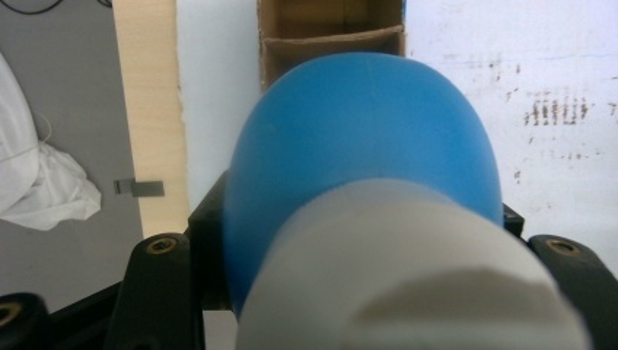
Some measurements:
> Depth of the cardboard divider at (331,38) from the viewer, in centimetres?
It's about 21.6 cm away.
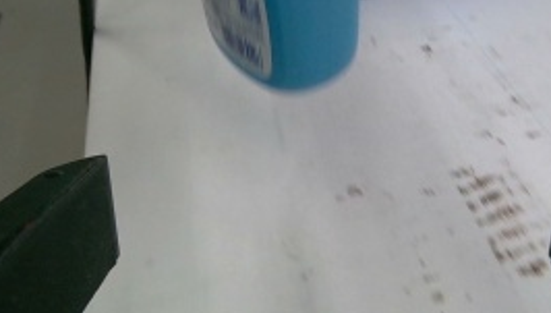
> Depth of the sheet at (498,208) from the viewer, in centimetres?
It's about 25.3 cm away.
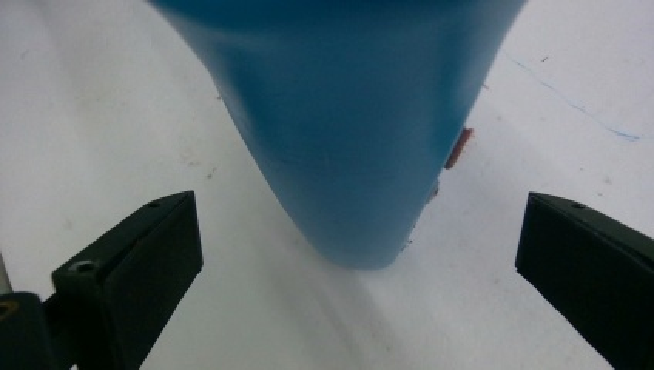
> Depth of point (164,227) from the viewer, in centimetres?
It's about 7.6 cm away.
